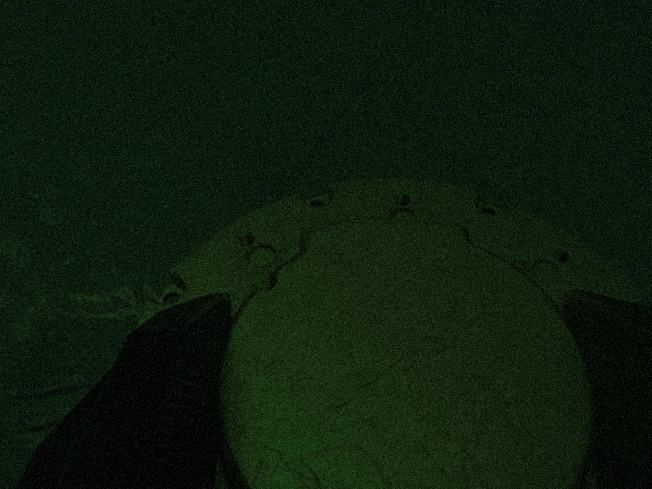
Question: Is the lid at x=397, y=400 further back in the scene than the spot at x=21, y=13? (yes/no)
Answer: No

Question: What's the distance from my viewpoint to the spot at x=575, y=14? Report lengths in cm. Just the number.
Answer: 24.2

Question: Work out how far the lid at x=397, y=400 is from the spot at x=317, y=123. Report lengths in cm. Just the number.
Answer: 12.5

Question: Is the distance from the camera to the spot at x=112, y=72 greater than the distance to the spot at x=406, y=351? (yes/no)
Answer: Yes

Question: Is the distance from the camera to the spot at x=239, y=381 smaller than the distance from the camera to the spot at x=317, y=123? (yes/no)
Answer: Yes

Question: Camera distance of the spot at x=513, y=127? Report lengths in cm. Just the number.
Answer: 19.9

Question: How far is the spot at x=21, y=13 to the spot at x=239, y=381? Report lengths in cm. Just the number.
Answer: 20.8

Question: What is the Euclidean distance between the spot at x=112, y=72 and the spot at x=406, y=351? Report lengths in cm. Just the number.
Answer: 16.5

